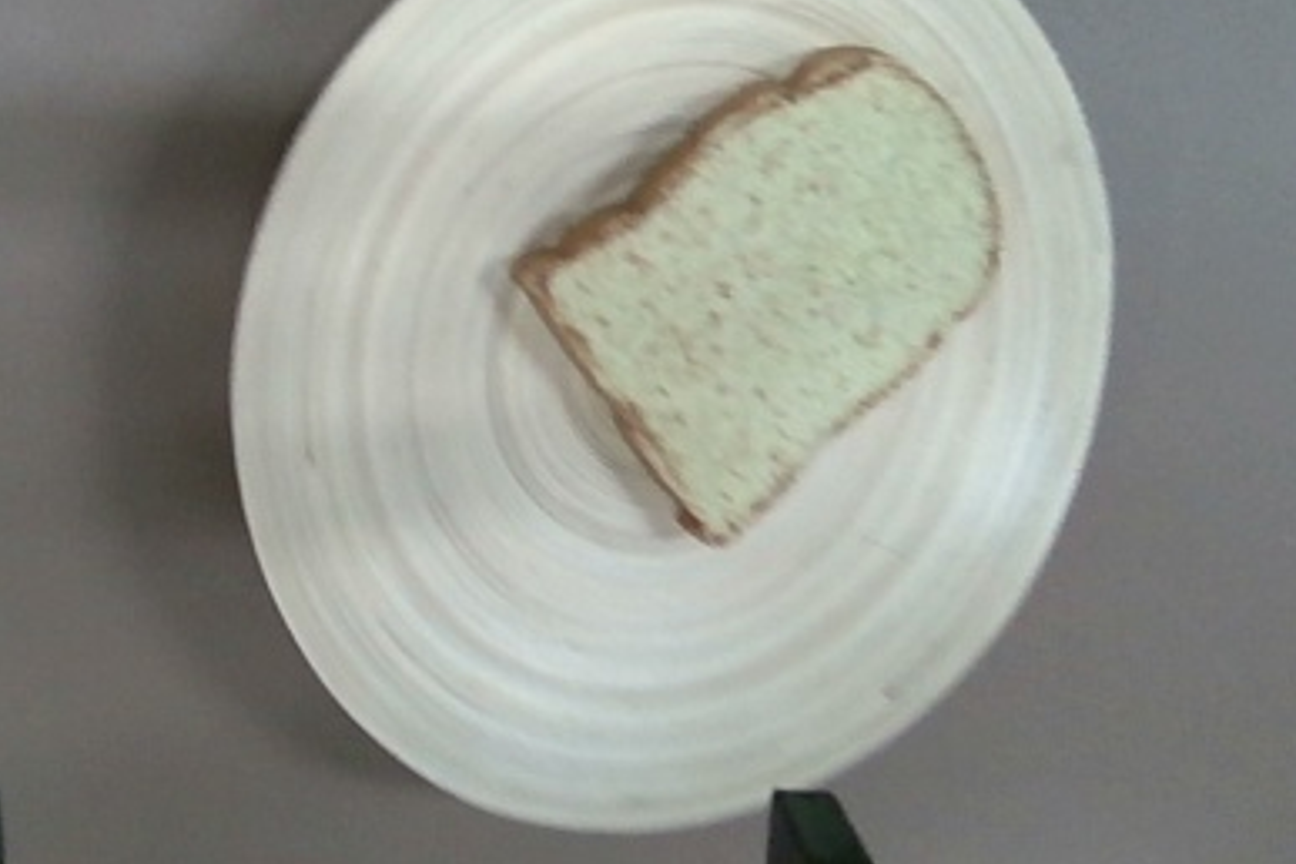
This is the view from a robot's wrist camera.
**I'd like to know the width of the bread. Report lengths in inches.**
5.7 inches

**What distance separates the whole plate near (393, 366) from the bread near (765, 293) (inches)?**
4.8 inches

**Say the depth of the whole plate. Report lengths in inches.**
15.1 inches

